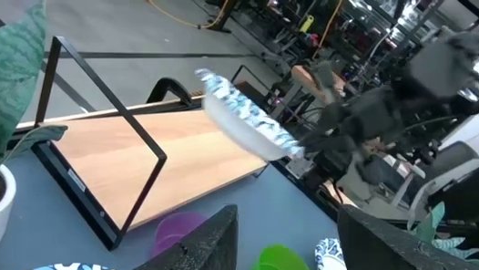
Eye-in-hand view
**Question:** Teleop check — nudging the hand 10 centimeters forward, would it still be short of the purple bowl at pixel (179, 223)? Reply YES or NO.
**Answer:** YES

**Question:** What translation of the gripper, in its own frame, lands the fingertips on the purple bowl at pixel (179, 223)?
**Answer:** The gripper should go 13.9 centimeters left, 18.2 centimeters down and 30.1 centimeters forward.

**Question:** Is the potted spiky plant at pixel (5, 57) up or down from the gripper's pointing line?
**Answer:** It's up.

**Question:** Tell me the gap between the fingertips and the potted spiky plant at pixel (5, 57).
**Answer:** I estimate 28.8 centimeters.

